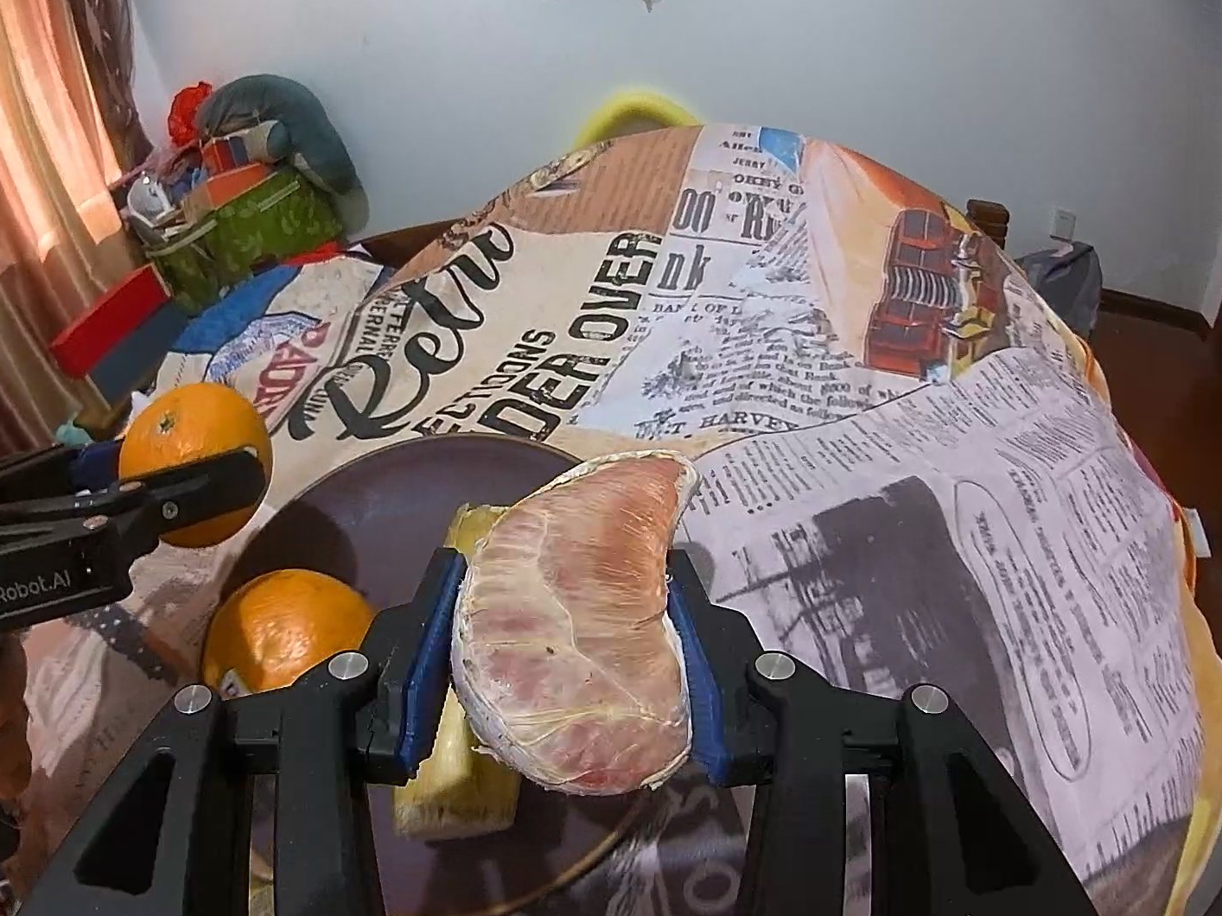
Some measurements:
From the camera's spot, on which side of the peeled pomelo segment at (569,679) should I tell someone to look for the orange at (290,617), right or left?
left
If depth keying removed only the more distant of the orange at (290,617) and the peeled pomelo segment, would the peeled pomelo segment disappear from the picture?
no
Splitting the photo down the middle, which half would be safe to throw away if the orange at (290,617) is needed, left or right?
right
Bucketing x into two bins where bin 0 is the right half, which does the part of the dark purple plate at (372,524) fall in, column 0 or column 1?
column 1
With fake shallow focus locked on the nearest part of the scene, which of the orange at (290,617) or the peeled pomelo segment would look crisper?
the peeled pomelo segment
